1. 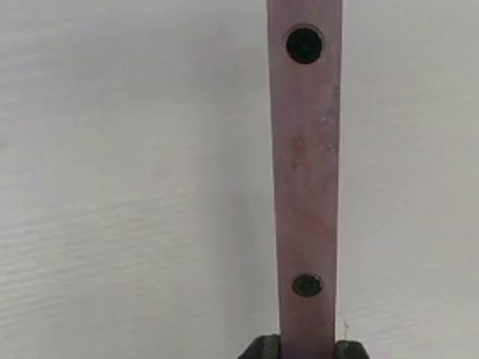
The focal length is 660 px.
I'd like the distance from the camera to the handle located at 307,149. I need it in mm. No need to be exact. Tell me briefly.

111 mm or so.

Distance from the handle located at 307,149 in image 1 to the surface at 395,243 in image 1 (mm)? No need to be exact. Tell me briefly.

My estimate is 123 mm.

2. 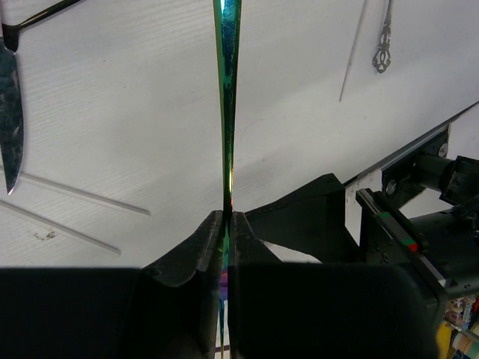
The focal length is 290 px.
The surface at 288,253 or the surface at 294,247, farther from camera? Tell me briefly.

The surface at 288,253 is more distant.

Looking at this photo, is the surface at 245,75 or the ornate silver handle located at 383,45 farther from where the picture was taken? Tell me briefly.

The ornate silver handle located at 383,45 lies farther out.

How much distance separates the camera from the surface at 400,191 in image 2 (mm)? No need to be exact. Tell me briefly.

It's about 559 mm away.

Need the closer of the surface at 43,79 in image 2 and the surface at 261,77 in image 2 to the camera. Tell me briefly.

Pretty sure it's the surface at 43,79 in image 2.

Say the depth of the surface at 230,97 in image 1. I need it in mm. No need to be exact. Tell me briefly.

About 196 mm from the camera.

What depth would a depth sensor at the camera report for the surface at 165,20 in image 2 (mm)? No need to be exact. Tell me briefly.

I'd say 264 mm.

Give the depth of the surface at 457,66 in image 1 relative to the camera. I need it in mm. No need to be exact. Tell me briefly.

The depth is 204 mm.

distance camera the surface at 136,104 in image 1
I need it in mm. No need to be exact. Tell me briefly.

I'd estimate 192 mm.

